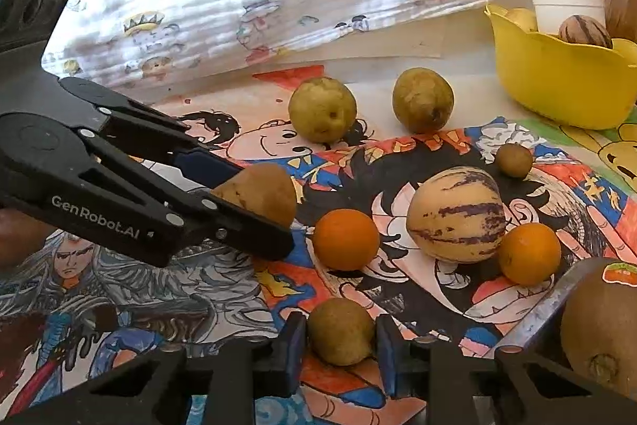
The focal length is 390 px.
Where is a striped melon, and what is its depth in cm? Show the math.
Pixel: (457, 215)
Edges: (456, 167), (456, 262)
Apparent size = 262 - 167 = 95 px
Physical size ≈ 4.7 cm
Distance from the camera = focal length · physical size / apparent size = 390 · 4.7 / 95 = 19.3 cm
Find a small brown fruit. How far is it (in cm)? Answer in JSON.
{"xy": [340, 338], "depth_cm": 13.3}
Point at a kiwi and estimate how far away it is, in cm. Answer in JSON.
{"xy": [617, 322], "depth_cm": 12.0}
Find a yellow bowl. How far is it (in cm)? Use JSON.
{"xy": [567, 78], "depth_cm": 30.2}
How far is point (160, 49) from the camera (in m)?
0.294
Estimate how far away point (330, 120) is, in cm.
27.7
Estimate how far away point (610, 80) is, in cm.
28.1
